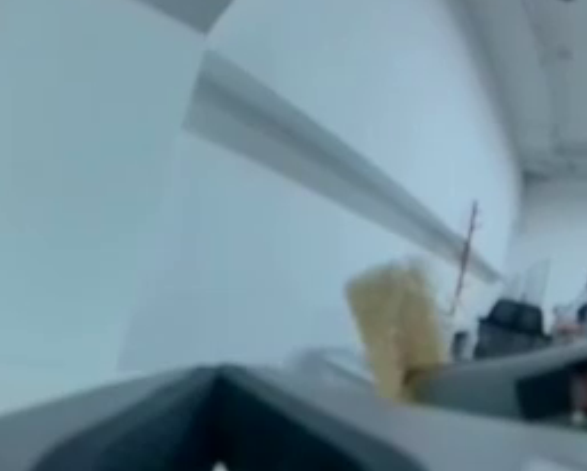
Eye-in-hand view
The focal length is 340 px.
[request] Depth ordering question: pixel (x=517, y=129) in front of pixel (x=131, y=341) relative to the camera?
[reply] no
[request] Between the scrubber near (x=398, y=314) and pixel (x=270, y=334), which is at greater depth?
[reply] It's pixel (x=270, y=334).
